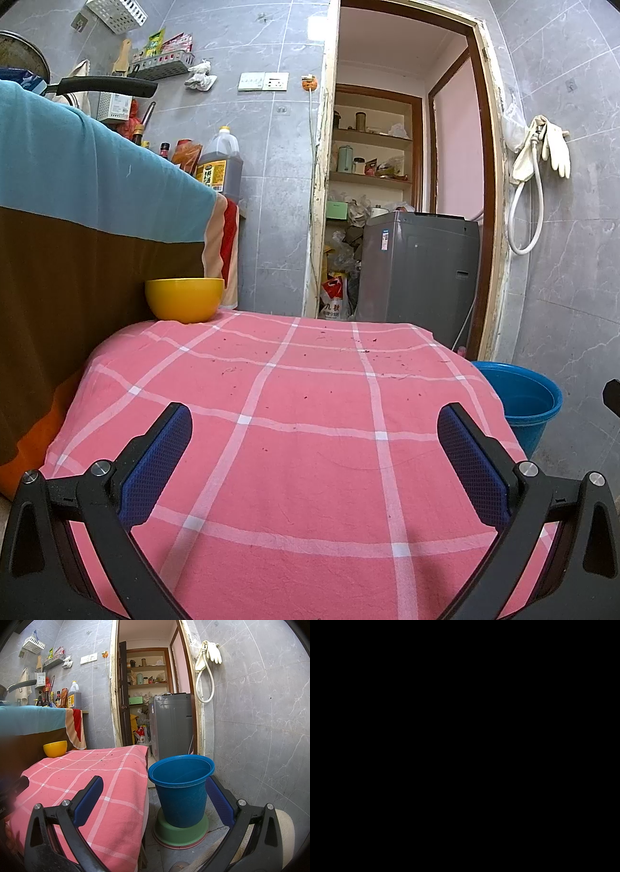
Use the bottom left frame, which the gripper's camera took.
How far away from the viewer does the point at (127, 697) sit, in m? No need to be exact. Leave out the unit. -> 1.66
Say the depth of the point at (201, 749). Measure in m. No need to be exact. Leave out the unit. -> 1.01
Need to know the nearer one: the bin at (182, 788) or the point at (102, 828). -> point at (102, 828)
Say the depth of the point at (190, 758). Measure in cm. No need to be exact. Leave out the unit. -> 55
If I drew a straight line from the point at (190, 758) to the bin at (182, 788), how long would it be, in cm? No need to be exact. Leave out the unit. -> 24
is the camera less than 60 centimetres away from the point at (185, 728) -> No
